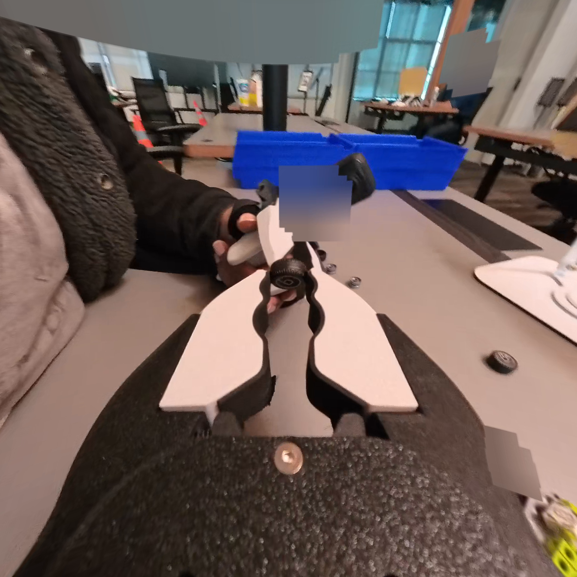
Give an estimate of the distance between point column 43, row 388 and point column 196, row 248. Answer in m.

0.187 m

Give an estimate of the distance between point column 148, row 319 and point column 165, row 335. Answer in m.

0.033 m

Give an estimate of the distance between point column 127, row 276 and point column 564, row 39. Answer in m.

5.907 m

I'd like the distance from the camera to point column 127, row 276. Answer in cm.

31.6 cm

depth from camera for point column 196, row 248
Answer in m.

0.301 m

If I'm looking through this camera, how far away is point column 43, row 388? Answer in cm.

19.6 cm

